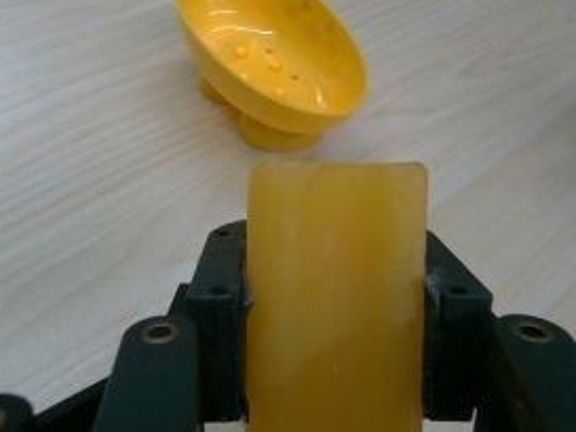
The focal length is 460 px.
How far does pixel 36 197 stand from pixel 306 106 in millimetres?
139

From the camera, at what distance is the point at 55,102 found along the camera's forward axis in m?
0.25

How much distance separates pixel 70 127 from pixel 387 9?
0.809 ft

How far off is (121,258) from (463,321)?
0.569ft

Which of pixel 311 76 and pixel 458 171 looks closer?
pixel 311 76

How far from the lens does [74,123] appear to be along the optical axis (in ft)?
0.80

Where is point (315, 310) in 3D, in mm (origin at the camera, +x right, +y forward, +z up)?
(5, 78, -16)

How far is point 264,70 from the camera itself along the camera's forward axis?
237 mm

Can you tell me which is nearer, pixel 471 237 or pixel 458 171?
pixel 471 237

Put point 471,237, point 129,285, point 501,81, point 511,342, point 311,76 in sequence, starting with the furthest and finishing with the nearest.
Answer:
point 501,81 → point 471,237 → point 311,76 → point 129,285 → point 511,342

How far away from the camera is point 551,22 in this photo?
0.39 m

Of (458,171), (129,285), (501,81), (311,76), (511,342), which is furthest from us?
(501,81)

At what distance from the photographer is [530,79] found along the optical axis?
348 millimetres

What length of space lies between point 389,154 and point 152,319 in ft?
0.75

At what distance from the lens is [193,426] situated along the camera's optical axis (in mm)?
52

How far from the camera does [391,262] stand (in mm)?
78

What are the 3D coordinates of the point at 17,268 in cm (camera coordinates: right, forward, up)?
(-12.0, 20.0, -2.4)

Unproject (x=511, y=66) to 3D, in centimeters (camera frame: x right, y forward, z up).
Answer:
(16.9, 35.1, 11.4)

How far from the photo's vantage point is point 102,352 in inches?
7.51

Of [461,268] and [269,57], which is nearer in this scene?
[461,268]

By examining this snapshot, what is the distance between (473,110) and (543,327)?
10.82 inches

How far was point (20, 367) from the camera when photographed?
0.18 meters

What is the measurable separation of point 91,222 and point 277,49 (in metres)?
0.13
